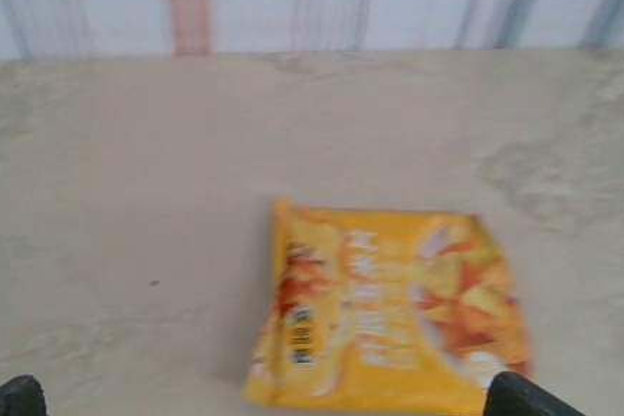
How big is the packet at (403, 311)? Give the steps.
Real span ≈ 13.8 cm
Opposite edges: (274, 301), (523, 322)
Span in pixels = √((523 - 274)² + (322 - 301)²) = 250 px
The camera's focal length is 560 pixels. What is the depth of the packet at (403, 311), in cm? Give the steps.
Distance = focal length × real span / span in pixels = 560 × 13.8 / 250 = 30.9 cm
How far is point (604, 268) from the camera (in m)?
0.346
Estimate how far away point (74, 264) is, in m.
0.347
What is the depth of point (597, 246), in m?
0.356
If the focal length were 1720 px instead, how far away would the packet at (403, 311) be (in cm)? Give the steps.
Distance = focal length × real span / span in pixels = 1720 × 13.8 / 250 = 94.9 cm
